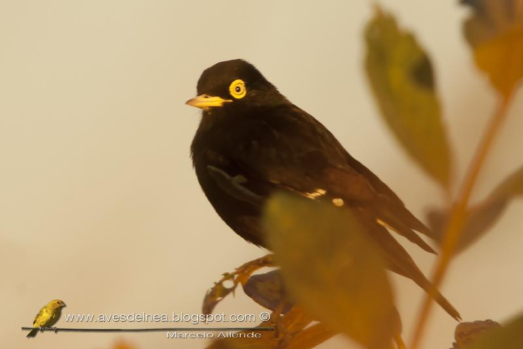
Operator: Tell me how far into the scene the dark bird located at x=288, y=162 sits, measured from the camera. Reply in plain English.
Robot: 39.2 cm or so.
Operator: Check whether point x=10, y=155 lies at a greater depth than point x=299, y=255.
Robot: yes
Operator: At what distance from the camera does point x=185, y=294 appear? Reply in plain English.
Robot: 45.2 cm, roughly.
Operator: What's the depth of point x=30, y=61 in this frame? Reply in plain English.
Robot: The camera is 50.8 cm from point x=30, y=61.
